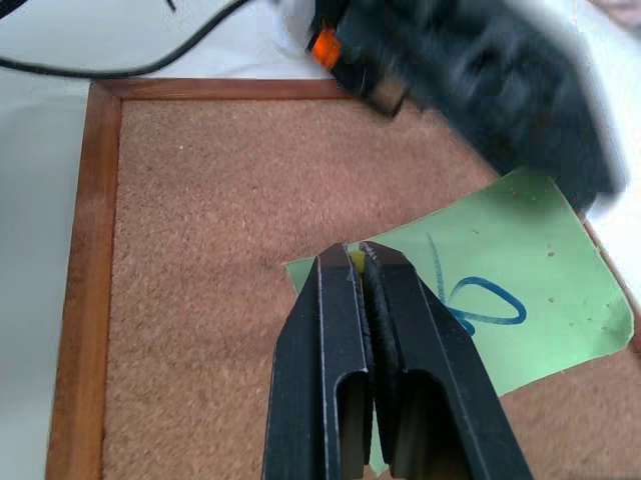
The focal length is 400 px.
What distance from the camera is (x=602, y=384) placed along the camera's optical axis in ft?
0.644

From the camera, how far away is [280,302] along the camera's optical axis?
188 mm

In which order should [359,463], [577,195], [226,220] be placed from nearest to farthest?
1. [359,463]
2. [577,195]
3. [226,220]

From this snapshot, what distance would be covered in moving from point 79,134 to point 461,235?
0.725ft

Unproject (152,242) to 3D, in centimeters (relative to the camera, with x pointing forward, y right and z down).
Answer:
(19.2, -7.9, 0.1)

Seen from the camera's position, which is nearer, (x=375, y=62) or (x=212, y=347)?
(x=375, y=62)

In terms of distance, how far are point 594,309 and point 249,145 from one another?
18.8 cm

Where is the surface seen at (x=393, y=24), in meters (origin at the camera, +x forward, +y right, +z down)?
(0.108, 0.022, -0.060)

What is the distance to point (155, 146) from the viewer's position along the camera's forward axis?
0.732ft

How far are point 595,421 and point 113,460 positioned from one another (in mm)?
212

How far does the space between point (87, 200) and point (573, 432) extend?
260 millimetres

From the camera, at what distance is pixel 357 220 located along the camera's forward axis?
22.2 centimetres

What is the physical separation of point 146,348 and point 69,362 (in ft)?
0.098

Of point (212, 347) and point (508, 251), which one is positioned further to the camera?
point (212, 347)

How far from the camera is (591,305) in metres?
0.124

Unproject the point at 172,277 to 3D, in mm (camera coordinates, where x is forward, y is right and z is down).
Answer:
(185, -67, 18)

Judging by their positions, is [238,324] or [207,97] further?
[207,97]

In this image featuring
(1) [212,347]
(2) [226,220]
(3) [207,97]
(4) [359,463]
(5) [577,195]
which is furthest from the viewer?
(3) [207,97]

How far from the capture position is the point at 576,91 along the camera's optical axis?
0.093 m

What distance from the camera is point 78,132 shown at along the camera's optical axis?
231mm

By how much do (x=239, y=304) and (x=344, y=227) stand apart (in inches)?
2.82

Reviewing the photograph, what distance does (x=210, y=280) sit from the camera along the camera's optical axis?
0.615 feet

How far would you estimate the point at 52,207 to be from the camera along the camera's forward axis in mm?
202
